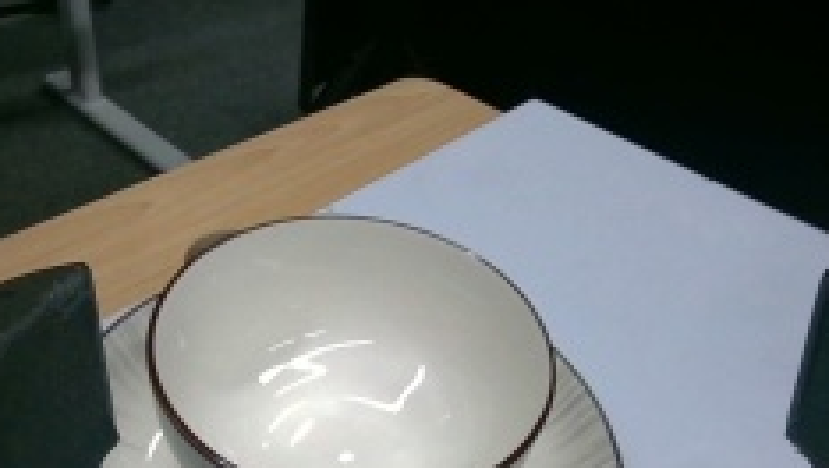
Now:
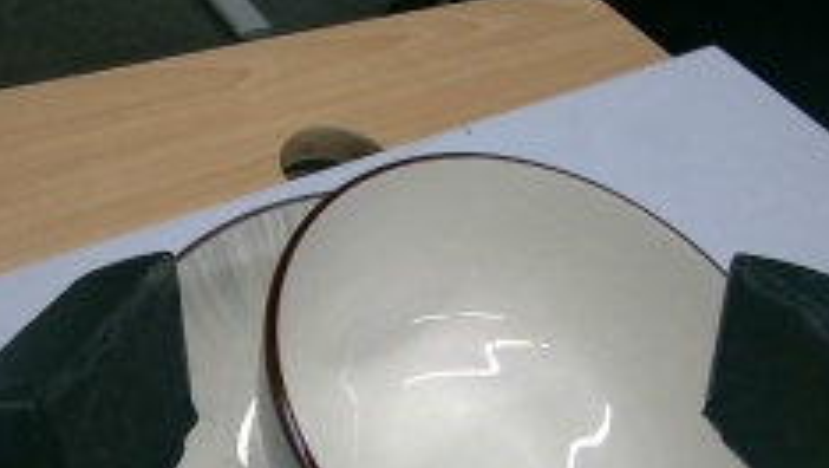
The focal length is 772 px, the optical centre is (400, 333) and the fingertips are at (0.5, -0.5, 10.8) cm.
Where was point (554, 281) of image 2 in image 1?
[374, 296]
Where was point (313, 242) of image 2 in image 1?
[175, 305]
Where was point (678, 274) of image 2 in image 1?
[460, 275]
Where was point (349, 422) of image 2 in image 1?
[241, 427]
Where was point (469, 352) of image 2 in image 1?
[319, 363]
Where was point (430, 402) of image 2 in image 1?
[299, 403]
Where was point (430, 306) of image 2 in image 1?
[287, 334]
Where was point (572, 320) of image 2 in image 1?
[394, 322]
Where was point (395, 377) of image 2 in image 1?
[269, 390]
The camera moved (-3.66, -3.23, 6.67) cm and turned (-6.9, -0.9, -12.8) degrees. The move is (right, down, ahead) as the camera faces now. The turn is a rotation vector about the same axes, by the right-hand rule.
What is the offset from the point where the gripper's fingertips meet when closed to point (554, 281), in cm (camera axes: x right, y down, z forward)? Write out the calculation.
Match in image 1: (374, 296)
Lens distortion: small
Without the rotation = (374, 296) rotated by (6.9, 0.9, 12.8) degrees = (405, 199)
Parallax in x = 405 − 554 = -149 px
Pixels from centre = 405 − 400 = 5 px
Depth = (focal length × move right − pixels from centre × move ahead) ÷ parallax = (772 × (-3.66) − 5 × 6.67) ÷ (-149) = (-2825.52 − 33.35) ÷ (-149) = -2858.87 ÷ (-149) = 19.2 cm
Right of the camera = (x − centre x) × depth ÷ focal length = (554 − 400) × 19.2 ÷ 772 = 3.8 cm
Down from the camera = (y − centre y) × depth ÷ focal length = (281 − 333) × 19.2 ÷ 772 = -1.3 cm
From the fingertips = (right, down, depth) − fingertips = (3.8, -1.3, 19.2) − (0.5, -0.5, 10.8) = (3.3, -0.8, 8.4) cm
Would closing now pinch that exact spot? no
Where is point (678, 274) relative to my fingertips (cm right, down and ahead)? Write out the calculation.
Match in image 1: (460, 275)
Lens distortion: small
Without the rotation = (460, 275) rotated by (6.9, 0.9, 12.8) degrees = (495, 197)
Parallax in x = 495 − 678 = -183 px
Pixels from centre = 495 − 400 = 95 px
Depth = (focal length × move right − pixels from centre × move ahead) ÷ parallax = (772 × (-3.66) − 95 × 6.67) ÷ (-183) = (-2825.52 − 633.65) ÷ (-183) = -3459.17 ÷ (-183) = 18.9 cm
Right of the camera = (x − centre x) × depth ÷ focal length = (678 − 400) × 18.9 ÷ 772 = 6.8 cm
Down from the camera = (y − centre y) × depth ÷ focal length = (274 − 333) × 18.9 ÷ 772 = -1.4 cm
From the fingertips = (right, down, depth) − fingertips = (6.8, -1.4, 18.9) − (0.5, -0.5, 10.8) = (6.3, -0.9, 8.1) cm
Would closing now pinch that exact spot? no
